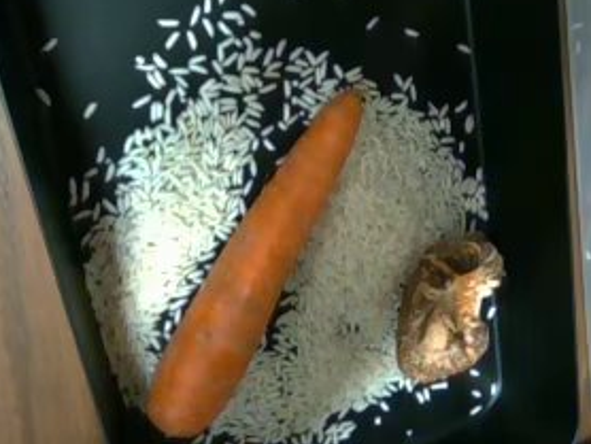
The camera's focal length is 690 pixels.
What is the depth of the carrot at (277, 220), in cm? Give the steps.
True size ~ 13.4 cm
Edge pixels: (166, 434), (345, 91)
Size in pixels = sqrt((345 - 166)**2 + (434 - 91)**2) = 387 px
Distance = focal length * true size / size in pixels = 690 * 13.4 / 387 = 23.9 cm
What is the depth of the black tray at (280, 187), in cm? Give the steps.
True size ~ 19.0 cm
Edge pixels: (39, 212), (563, 158)
Size in pixels = sqrt((563 - 39)**2 + (212 - 158)**2) = 527 px
Distance = focal length * true size / size in pixels = 690 * 19.0 / 527 = 24.9 cm
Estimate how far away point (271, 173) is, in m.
0.252
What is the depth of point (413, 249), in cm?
28.5
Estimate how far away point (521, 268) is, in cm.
29.6
